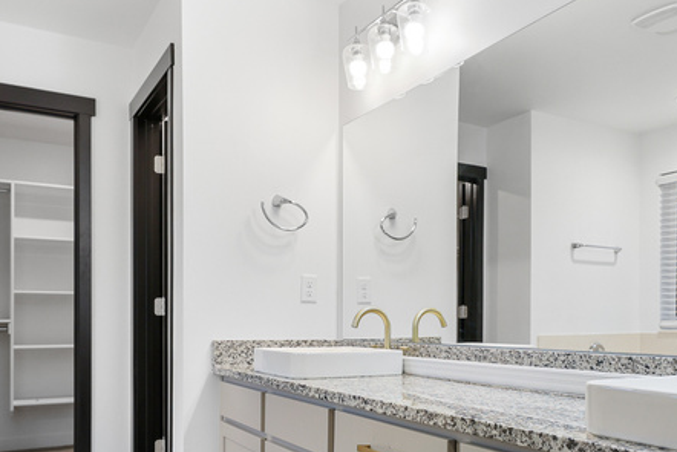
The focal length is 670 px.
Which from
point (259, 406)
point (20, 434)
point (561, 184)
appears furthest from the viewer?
point (20, 434)

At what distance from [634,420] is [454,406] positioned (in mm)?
514

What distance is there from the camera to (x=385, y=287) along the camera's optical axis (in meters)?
2.77

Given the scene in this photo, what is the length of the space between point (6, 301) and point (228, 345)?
328cm

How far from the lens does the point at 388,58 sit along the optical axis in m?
2.72

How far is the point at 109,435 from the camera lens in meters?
3.47

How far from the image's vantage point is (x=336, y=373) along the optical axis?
2235 mm

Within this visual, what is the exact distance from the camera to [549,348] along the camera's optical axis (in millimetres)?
1887

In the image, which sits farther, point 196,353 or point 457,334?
point 196,353

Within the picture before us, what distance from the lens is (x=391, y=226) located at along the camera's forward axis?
2735mm

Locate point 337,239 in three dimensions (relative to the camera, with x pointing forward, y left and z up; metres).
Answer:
(3.07, -0.01, -0.08)

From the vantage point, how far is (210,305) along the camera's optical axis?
2.79 metres

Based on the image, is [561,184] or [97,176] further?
[97,176]

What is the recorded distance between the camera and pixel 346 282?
2.96 meters

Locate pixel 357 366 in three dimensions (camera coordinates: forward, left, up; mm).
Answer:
(2289, -72, -497)

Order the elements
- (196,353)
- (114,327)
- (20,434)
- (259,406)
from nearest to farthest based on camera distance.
(259,406)
(196,353)
(114,327)
(20,434)

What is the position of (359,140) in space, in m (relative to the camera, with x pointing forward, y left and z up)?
(2.98, -0.10, 0.34)

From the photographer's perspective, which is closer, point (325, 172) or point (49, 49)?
point (325, 172)

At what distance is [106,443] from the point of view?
11.3 ft

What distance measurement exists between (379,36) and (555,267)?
1.32 metres

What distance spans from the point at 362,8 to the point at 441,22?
63 cm

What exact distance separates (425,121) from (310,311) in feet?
3.18

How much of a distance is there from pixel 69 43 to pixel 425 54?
2061mm
